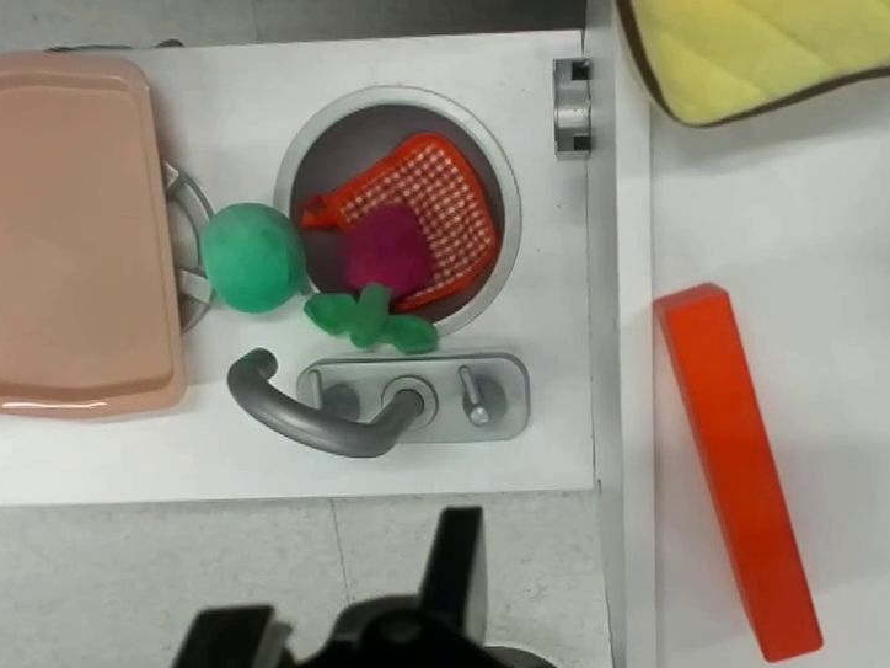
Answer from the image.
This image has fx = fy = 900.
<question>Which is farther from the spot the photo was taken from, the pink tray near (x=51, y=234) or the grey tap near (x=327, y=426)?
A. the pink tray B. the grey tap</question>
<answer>A. the pink tray</answer>
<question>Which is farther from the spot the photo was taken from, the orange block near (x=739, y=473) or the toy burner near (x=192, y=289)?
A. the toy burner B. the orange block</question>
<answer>A. the toy burner</answer>
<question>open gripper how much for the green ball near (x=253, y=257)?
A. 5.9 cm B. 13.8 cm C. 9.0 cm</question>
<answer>A. 5.9 cm</answer>
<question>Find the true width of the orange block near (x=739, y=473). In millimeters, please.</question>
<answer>17 mm</answer>
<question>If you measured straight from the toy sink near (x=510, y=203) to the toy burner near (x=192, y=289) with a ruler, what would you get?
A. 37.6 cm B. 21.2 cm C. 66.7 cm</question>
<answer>B. 21.2 cm</answer>
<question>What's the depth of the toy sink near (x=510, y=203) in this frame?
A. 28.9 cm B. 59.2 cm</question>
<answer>B. 59.2 cm</answer>
